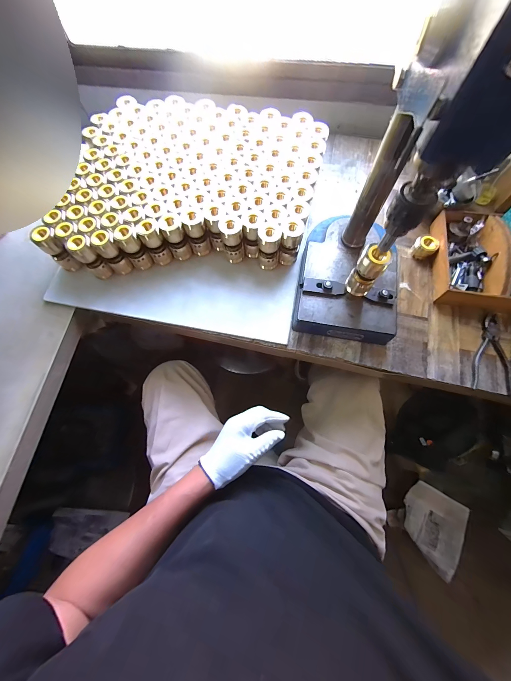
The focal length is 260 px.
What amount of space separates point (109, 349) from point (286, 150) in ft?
3.76

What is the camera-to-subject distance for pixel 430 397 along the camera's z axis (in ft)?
2.61

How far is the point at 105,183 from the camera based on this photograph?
521mm

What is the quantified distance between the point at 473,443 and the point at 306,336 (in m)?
0.70

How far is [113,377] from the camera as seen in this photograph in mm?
1280

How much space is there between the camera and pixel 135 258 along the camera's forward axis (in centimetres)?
52.2

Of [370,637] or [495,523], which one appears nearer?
[370,637]

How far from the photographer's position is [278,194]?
498mm

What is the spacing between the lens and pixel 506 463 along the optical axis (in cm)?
75.6

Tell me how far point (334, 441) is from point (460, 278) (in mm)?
414

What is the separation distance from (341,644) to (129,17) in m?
1.15

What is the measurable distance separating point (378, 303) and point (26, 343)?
0.67 meters

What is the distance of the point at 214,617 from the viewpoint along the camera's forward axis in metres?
0.22

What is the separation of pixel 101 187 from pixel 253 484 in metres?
0.62

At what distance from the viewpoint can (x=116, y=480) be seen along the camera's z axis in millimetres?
1157

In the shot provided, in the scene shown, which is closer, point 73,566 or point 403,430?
point 73,566

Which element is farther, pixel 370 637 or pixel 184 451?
pixel 184 451

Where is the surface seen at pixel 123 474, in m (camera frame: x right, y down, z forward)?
(-0.586, 0.597, 1.176)

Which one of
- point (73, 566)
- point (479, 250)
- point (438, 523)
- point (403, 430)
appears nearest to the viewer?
point (73, 566)

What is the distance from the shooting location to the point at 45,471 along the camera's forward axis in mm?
1053

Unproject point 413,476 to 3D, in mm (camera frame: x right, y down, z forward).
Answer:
(608, 523, 1018)

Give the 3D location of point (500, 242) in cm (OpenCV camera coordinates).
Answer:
(45.4, -18.1, 49.0)

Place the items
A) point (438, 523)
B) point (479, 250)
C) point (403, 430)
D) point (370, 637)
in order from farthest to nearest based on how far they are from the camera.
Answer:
point (438, 523)
point (403, 430)
point (479, 250)
point (370, 637)
